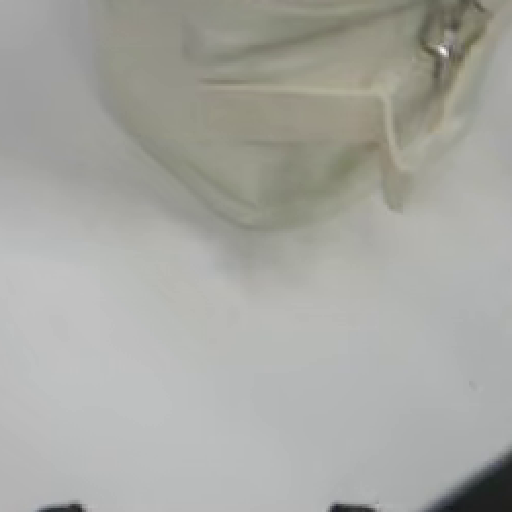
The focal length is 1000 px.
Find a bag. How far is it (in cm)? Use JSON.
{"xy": [302, 7], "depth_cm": 36.1}
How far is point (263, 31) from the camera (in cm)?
37.2
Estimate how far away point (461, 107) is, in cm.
46.0
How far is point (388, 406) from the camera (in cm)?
40.9
